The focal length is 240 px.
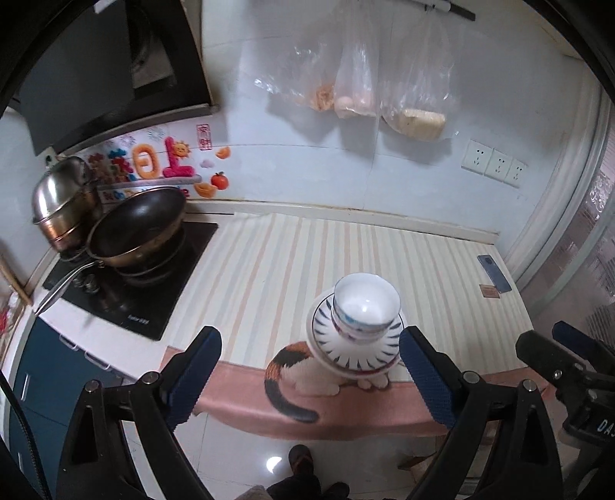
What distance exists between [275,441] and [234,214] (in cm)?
100.6

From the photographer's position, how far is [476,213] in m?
0.63

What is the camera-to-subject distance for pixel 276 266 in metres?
0.58

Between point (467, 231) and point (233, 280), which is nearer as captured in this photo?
point (233, 280)

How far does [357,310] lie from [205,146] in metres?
0.59

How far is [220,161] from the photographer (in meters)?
0.61

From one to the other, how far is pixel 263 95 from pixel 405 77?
1.090ft

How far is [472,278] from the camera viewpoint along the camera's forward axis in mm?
575

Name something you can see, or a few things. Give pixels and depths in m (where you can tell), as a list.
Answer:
- table (277, 269): 0.571 m
- wok (138, 227): 0.561 m
- steel pot (63, 200)

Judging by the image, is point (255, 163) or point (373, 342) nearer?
point (373, 342)

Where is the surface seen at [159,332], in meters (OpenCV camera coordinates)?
(-0.326, 0.153, 0.423)

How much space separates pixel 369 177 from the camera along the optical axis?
610 millimetres

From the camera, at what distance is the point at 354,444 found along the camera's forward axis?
33.66 inches

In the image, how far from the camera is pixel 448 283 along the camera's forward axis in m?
0.56

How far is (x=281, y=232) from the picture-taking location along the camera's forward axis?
670 mm

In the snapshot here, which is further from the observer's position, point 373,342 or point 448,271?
point 448,271

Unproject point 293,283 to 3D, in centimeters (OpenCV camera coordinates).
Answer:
(-3.6, 5.1, 54.5)

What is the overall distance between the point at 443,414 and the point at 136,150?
0.91 m
